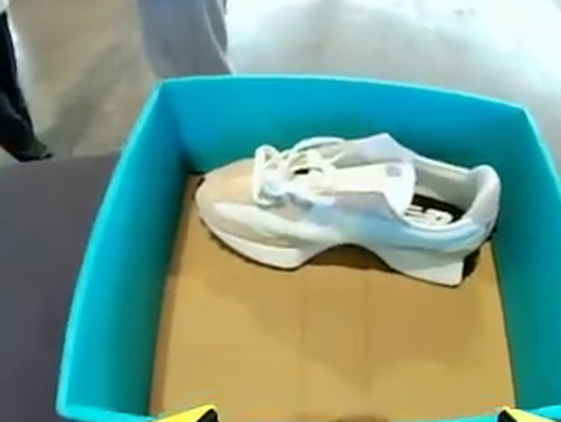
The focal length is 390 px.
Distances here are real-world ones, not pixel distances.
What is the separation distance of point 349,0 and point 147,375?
284.1cm

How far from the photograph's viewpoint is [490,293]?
0.35 m

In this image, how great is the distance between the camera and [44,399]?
315 millimetres

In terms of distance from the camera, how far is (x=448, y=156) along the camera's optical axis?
15.36 inches

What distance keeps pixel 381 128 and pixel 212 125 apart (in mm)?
172

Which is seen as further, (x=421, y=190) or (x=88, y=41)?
(x=88, y=41)

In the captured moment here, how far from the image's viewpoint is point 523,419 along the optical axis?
0.08m

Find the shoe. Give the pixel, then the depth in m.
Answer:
(344, 207), 0.304 m

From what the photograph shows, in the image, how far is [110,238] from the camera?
268 mm

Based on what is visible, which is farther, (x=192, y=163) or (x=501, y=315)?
(x=192, y=163)

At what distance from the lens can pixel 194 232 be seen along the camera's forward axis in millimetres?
409

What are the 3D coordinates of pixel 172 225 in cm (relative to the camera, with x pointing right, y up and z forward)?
(-11.7, -1.3, 40.4)

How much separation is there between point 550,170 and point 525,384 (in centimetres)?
20.4

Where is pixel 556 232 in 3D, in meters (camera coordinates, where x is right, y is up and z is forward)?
(0.231, -0.011, 0.265)

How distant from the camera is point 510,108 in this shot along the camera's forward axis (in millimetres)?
330

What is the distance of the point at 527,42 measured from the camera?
2320 mm

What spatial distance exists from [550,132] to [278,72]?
1.51 metres

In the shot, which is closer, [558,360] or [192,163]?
[558,360]
